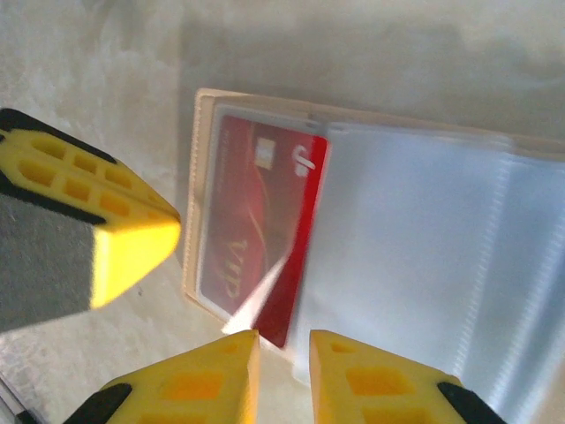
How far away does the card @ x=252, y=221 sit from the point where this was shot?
0.142 metres.
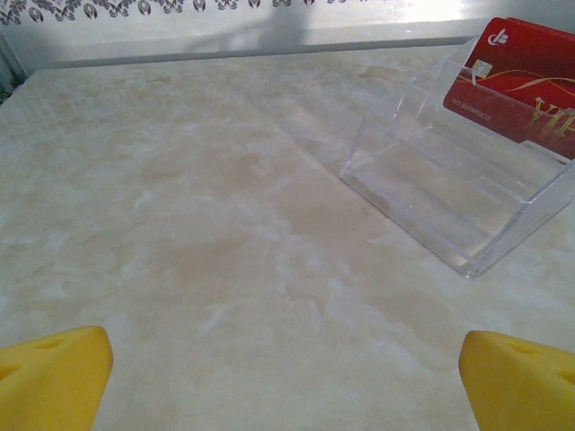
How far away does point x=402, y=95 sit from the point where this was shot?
0.311 metres.
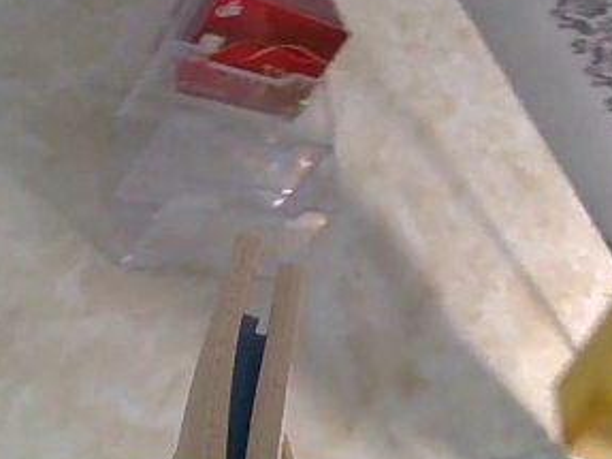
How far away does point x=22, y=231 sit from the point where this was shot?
0.332 metres.
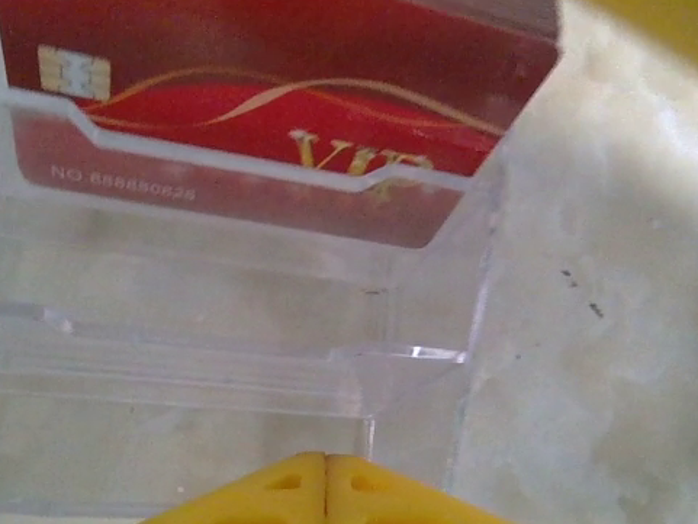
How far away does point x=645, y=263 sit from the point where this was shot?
0.197 metres.
